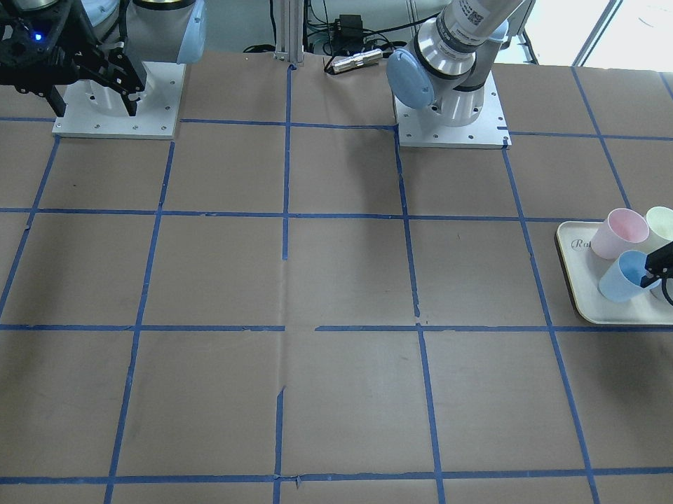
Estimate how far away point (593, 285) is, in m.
0.916
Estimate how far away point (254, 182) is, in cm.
100.6
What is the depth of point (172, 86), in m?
1.117
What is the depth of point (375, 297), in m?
0.890
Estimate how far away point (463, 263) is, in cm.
93.7
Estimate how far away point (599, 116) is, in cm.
115.4
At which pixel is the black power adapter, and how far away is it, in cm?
(350, 26), 227.3 cm
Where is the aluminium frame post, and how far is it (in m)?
(289, 13), 1.085 m
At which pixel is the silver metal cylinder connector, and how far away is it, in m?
(370, 57), 1.180 m
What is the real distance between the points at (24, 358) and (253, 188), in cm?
50.4
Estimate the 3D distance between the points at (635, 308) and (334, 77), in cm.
80.0
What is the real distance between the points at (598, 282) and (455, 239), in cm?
27.2
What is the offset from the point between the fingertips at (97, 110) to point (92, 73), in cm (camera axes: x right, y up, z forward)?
2.9, 2.0, -7.5
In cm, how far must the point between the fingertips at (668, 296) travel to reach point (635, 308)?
10.1
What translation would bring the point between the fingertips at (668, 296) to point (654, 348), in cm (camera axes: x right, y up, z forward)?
1.8, -9.8, 6.0
